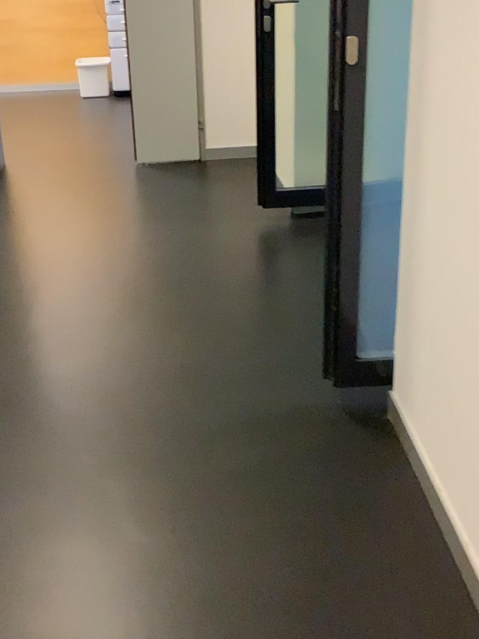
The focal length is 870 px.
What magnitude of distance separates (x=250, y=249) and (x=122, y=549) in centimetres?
214

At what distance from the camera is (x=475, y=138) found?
5.91 ft

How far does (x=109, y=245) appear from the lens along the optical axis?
4210 mm

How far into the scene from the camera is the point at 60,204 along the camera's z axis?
194 inches

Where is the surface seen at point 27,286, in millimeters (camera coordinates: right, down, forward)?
(-919, -144, 3756)

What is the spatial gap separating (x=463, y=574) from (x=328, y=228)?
0.99 meters

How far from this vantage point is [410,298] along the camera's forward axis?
2370 millimetres

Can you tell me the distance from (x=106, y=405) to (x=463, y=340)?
4.13 feet

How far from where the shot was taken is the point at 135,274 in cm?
383

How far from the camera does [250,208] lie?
4691 mm

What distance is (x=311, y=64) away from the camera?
4021 mm

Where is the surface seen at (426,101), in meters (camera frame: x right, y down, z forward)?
(0.45, -0.53, 2.12)

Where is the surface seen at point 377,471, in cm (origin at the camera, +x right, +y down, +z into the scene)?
(37, 41, 239)

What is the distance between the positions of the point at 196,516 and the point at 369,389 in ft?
2.31

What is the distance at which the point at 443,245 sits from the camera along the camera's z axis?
6.77 ft

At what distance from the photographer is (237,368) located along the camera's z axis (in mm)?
2982
